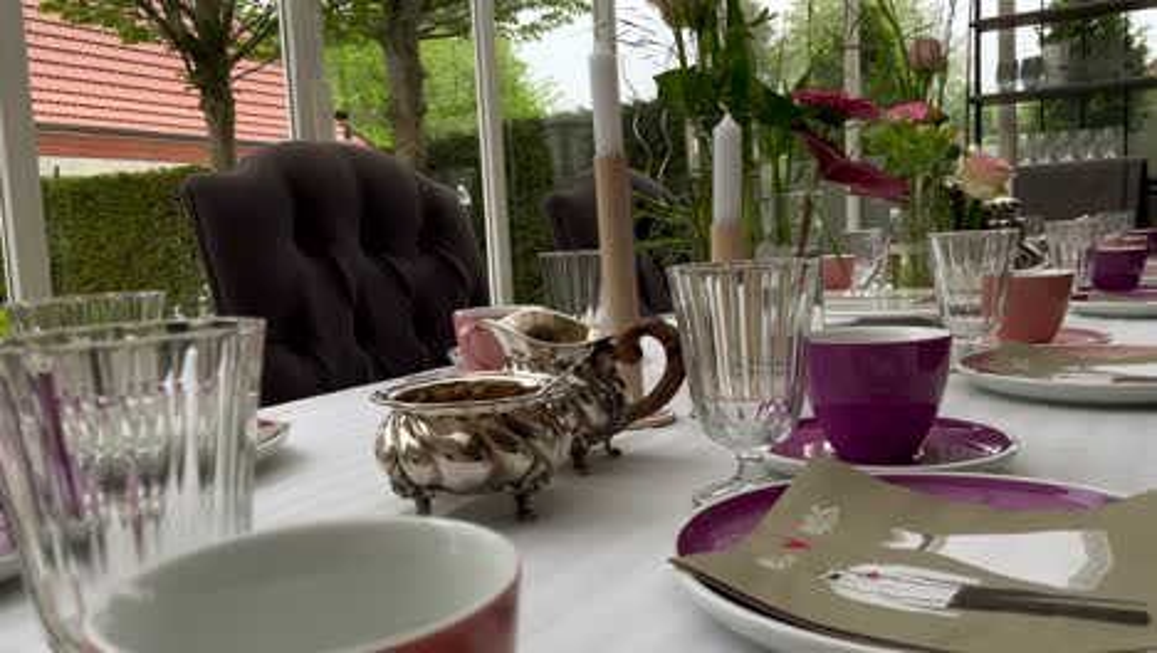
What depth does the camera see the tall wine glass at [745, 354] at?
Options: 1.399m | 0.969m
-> 0.969m
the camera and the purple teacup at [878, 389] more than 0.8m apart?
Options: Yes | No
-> Yes
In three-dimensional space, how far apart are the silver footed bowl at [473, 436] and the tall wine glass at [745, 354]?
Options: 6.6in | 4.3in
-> 6.6in
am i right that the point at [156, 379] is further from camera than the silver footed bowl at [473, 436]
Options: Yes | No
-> No
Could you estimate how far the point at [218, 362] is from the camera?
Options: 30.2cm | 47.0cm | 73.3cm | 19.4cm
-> 73.3cm
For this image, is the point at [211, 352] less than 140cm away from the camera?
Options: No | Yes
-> Yes
